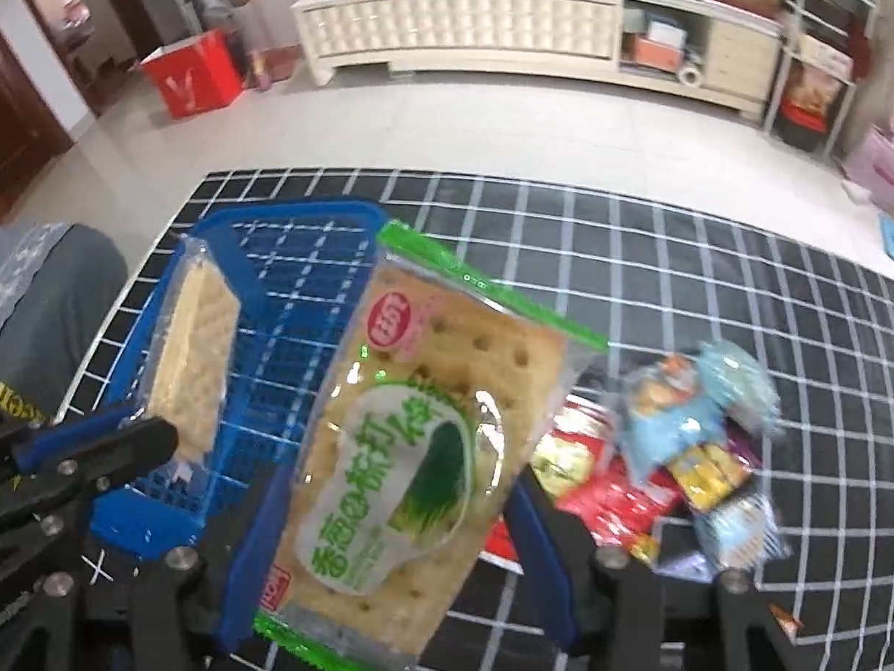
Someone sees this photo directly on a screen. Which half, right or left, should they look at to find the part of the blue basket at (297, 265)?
left
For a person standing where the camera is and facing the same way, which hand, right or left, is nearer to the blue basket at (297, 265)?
left
